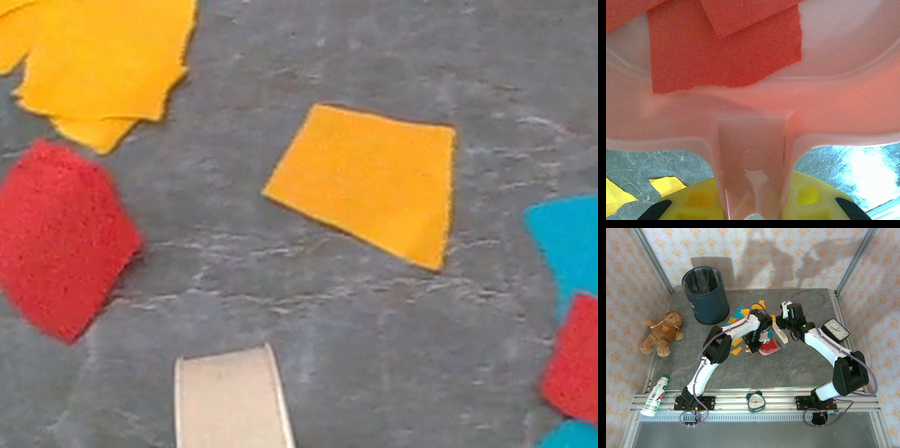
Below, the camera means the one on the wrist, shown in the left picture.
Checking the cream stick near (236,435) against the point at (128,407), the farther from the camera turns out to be the point at (128,407).
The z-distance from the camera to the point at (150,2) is 32.4 cm.
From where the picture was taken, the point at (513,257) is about 27.4 cm away.
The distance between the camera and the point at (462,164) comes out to 28.8 cm.
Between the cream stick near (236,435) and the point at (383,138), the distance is 15.0 cm.
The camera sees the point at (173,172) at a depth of 29.7 cm.
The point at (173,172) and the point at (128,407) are 8.1 cm apart.
